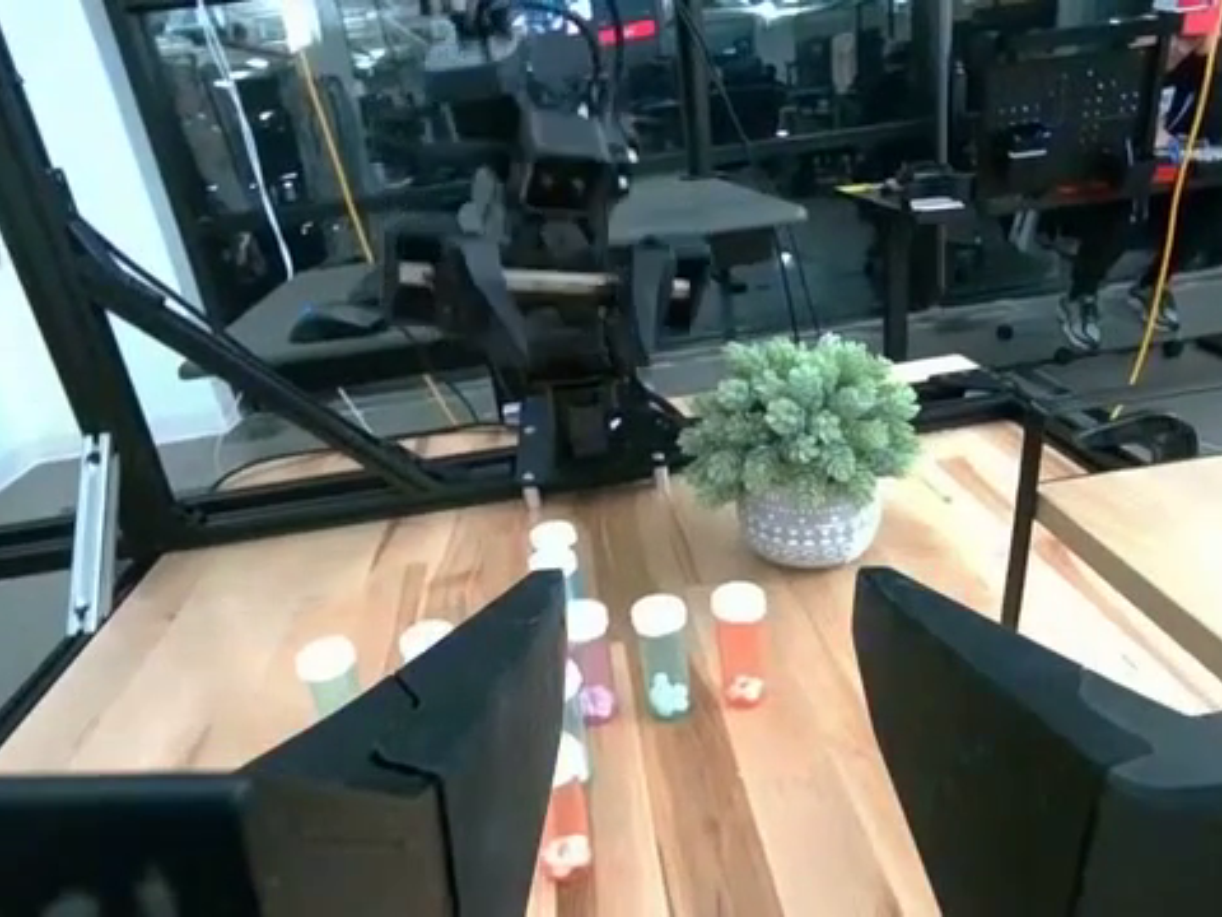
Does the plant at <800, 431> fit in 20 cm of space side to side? Yes
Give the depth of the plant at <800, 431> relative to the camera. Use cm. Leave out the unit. 48.0
